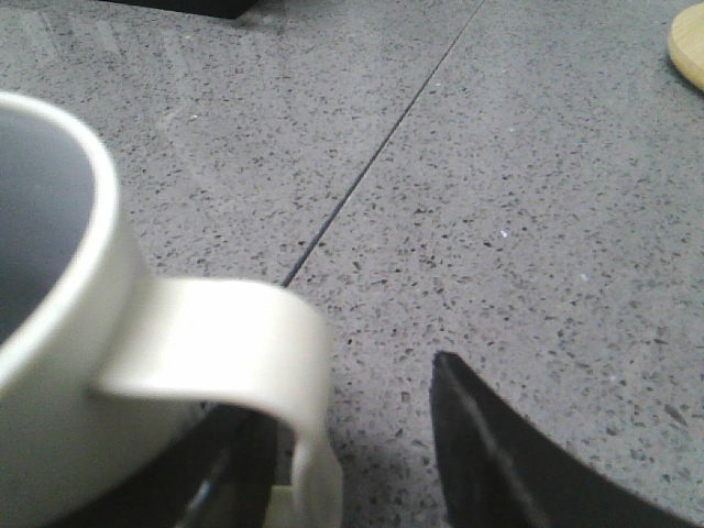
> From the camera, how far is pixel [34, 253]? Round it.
approximately 10 centimetres
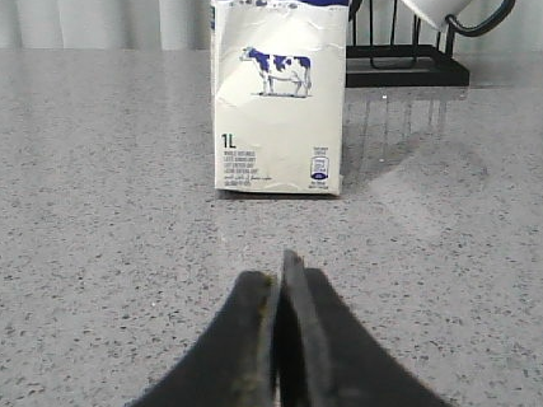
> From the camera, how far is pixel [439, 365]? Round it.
approximately 24 centimetres
